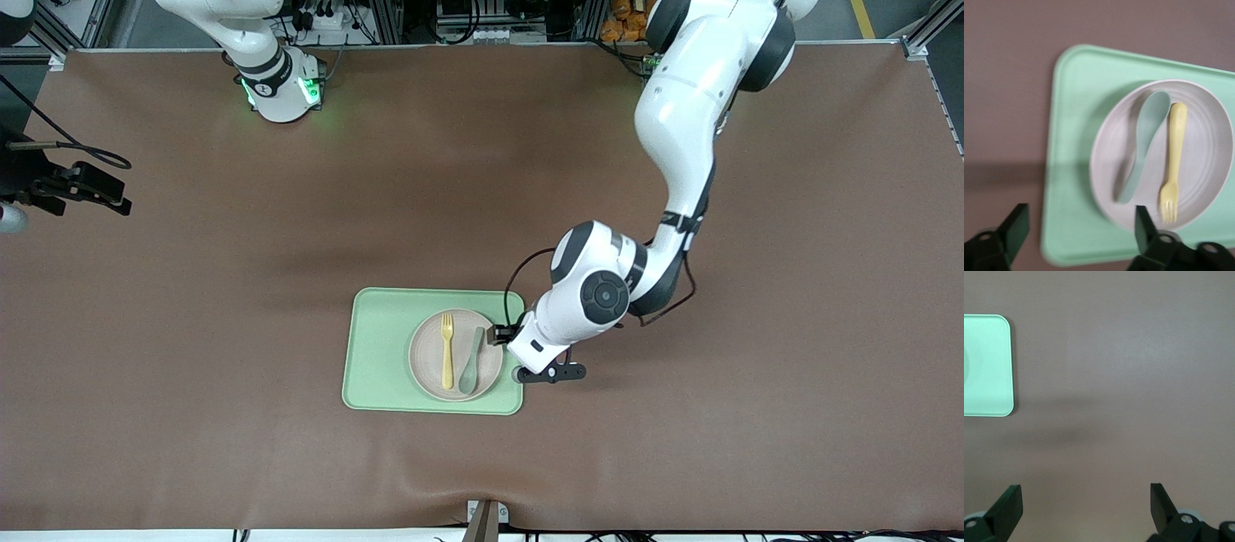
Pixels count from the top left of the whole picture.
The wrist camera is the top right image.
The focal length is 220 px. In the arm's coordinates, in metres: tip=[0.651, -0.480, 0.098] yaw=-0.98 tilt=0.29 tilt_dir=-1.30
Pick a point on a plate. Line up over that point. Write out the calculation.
Plate: at (1206, 147)
Where the gripper would land: (1063, 177)
Offset right in the picture ≈ 0.194 m
Offset up in the picture ≈ 0.022 m
Picture right, in the arm's axes = (cos(yaw), sin(yaw)) = (cos(-0.98), sin(-0.98)) = (0.557, -0.830)
Picture up, in the arm's axes = (-sin(yaw), cos(yaw)) = (0.830, 0.557)
Move = offset right × picture right + offset up × picture up = 0.194 × (0.557, -0.830) + 0.022 × (0.830, 0.557) = (0.126, -0.149) m
New position = tip + move = (0.651, -0.480) + (0.126, -0.149) = (0.777, -0.629) m
Distance to move = √(0.126² + (-0.149)²) = 0.195 m
Lined up before moving (within 0.02 m)? 0.195 ≥ 0.02, so no
